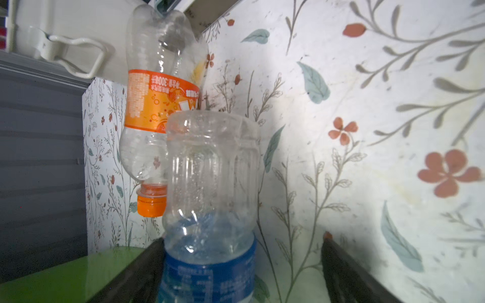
[request] how far should the hand go to the side and up or down to be in front of the orange-label bottle at pixel column 157, row 99
[centimetres]
[reply] left 6.2 cm, up 6.3 cm
[request] How far should I advance the hand so its fingertips are level with the orange-label bottle at pixel column 157, row 99? [centimetres]
[reply] 6.9 cm
